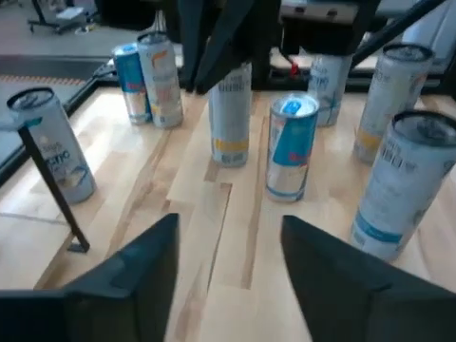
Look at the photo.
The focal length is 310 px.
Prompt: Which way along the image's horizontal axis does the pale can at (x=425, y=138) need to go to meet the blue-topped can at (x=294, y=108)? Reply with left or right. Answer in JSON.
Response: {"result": "left"}

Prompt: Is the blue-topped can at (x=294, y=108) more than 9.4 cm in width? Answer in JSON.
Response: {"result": false}

